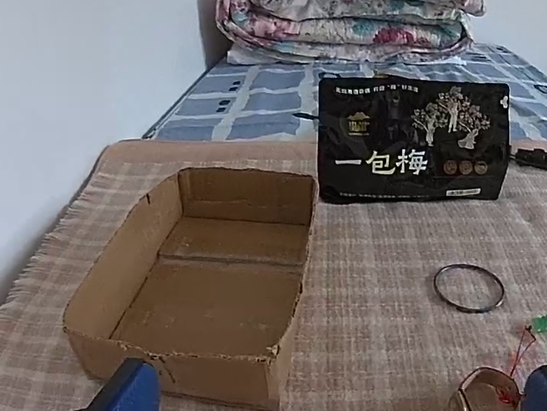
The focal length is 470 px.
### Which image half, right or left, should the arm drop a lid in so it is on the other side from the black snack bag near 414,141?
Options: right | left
left

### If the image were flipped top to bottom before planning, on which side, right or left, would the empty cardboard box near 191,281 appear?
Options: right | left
left

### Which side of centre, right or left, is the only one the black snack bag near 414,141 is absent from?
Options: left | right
left

